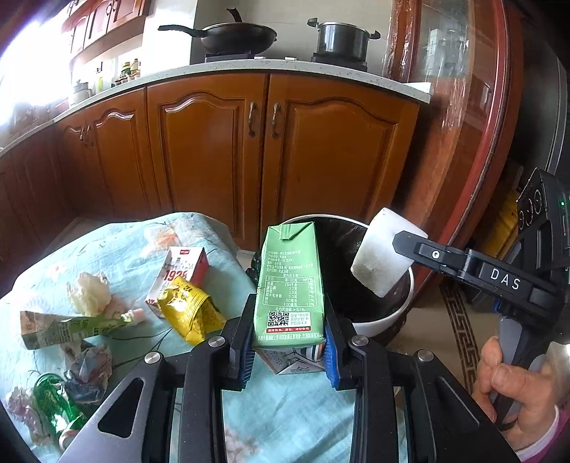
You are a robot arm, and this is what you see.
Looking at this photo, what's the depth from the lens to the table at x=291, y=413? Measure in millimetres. 145
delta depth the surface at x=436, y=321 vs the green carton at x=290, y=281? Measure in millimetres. 599
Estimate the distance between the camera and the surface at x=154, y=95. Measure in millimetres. 515
